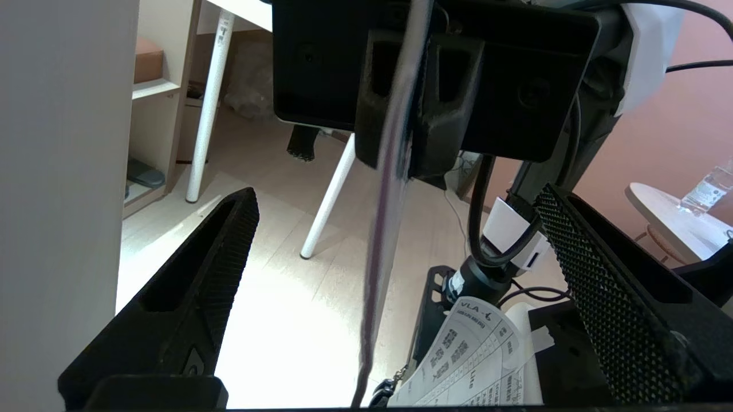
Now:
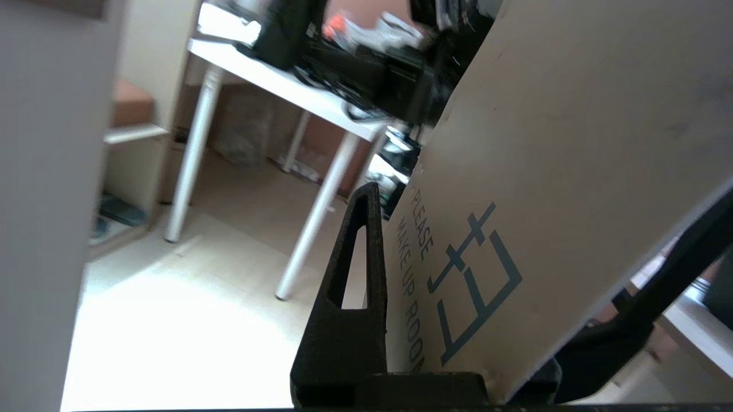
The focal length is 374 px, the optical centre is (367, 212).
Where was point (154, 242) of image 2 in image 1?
[175, 203]
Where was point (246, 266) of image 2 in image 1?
[268, 225]
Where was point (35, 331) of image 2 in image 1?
[77, 311]
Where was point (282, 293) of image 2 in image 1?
[305, 251]
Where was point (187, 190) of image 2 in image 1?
[204, 149]
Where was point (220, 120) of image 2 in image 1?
[230, 71]
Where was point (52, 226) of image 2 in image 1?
[83, 207]
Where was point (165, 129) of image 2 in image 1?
[177, 84]
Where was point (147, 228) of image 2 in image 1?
[166, 189]
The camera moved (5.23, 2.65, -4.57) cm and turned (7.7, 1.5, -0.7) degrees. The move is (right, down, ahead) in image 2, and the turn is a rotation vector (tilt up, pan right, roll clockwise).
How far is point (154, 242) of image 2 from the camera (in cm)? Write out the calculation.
Match in image 1: (175, 203)
Lens distortion: small
Without the rotation = (175, 203) rotated by (-7.7, -1.5, 0.7) degrees = (161, 251)
Parallax in y = 251 − 242 = 9 px, too small to triangulate
Depth by eye ≈ 137.0 cm
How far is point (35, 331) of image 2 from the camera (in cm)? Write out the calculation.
Match in image 1: (77, 311)
Lens distortion: small
Without the rotation = (77, 311) rotated by (-7.7, -1.5, 0.7) degrees = (45, 366)
Parallax in y = 366 − 331 = 35 px
Pixels from centre = 366 − 212 = 154 px
Depth = (focal length × move down − pixels from centre × move ahead) ÷ parallax = (374 × 2.65 − 154 × (-4.57)) ÷ 35 = (991.1 − (-703.78)) ÷ 35 = 1694.88 ÷ 35 = 48.4 cm
